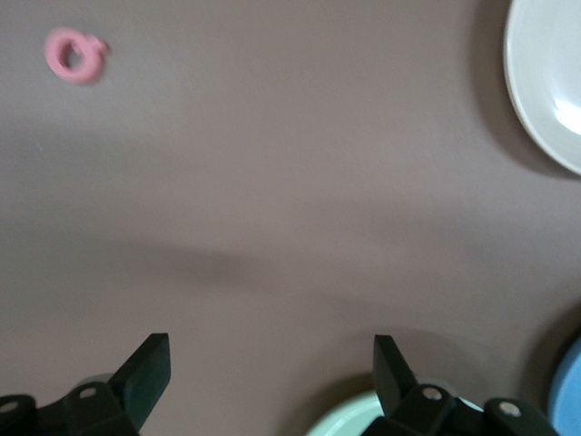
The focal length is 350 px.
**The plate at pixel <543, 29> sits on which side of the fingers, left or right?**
right

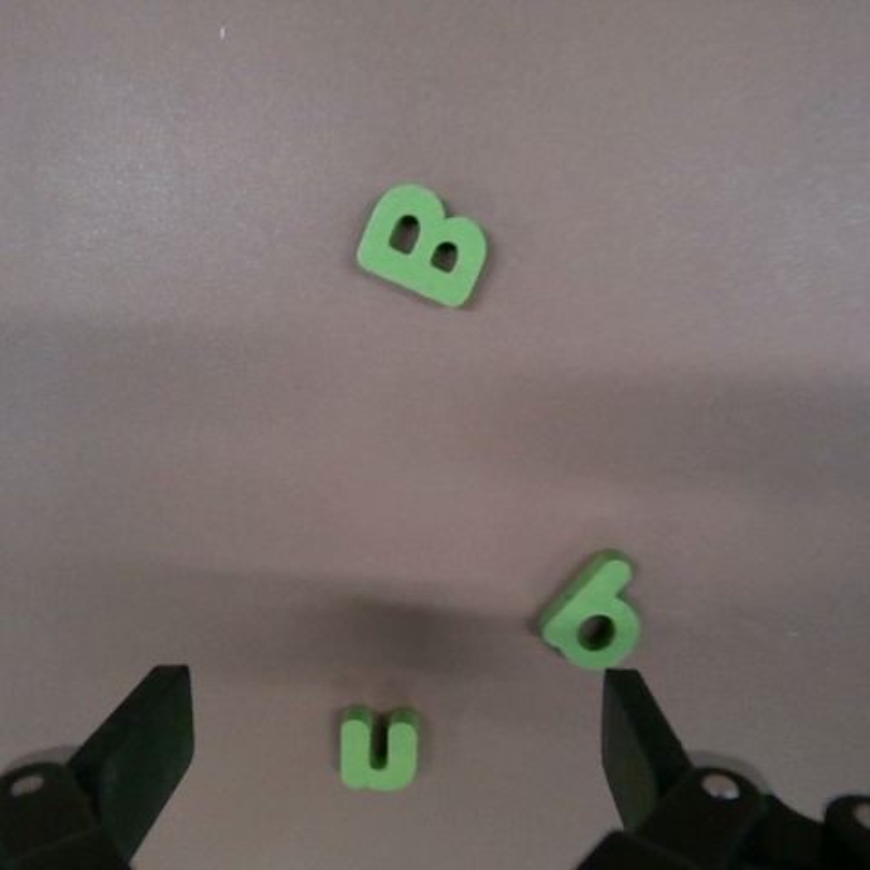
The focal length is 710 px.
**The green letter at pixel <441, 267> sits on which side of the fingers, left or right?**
right

